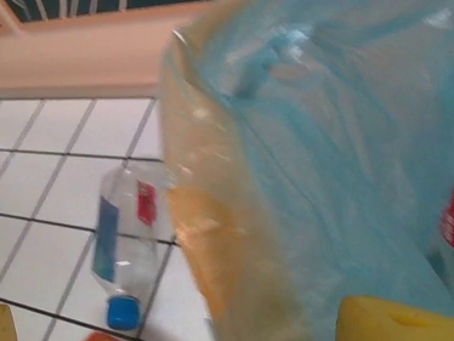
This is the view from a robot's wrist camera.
Which image direction, left or right, takes a centred tool toward the blue bag seen at (345, 81)? right
Which side of the image has the blue bag seen at (345, 81) in it, left or right? right
Right or left: which direction should I push the blue-capped bottle seen at (124, 246) to widen its gap from the photo's centre line? left
